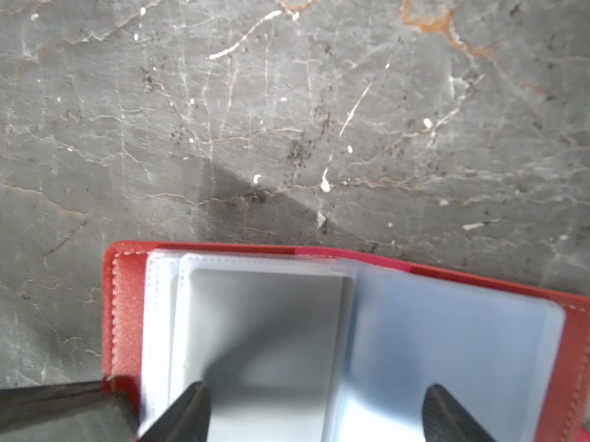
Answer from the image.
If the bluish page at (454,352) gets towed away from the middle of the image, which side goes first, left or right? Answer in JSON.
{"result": "right"}
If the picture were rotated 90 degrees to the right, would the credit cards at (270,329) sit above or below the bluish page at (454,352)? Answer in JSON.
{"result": "above"}
